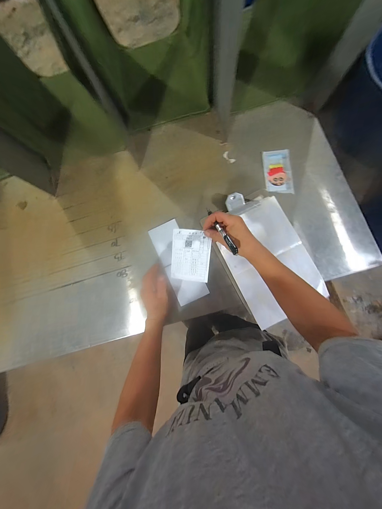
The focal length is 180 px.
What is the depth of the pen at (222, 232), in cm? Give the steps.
Edges: (207, 210), (237, 255)
Actual size across the line of sight ≈ 11.5 cm
Apparent size = √((237 - 207)² + (255 - 210)²) = 54 px
Distance = focal length × actual size / apparent size = 180 × 11.5 / 54 = 38.3 cm
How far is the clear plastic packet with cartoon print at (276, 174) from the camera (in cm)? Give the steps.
Edges: (275, 150), (280, 193)
Actual size across the line of sight ≈ 13.3 cm
Apparent size = √((280 - 275)² + (193 - 150)²) = 43 px
Distance = focal length × actual size / apparent size = 180 × 13.3 / 43 = 55.7 cm
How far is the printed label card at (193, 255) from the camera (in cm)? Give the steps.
Edges: (191, 229), (191, 281)
Actual size across the line of sight ≈ 12.5 cm
Apparent size = 281 - 229 = 52 px
Distance = focal length × actual size / apparent size = 180 × 12.5 / 52 = 43.3 cm
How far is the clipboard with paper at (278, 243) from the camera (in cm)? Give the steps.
Edges: (272, 196), (328, 297)
Actual size across the line of sight ≈ 33.6 cm
Apparent size = √((328 - 272)² + (297 - 196)²) = 115 px
Distance = focal length × actual size / apparent size = 180 × 33.6 / 115 = 52.6 cm
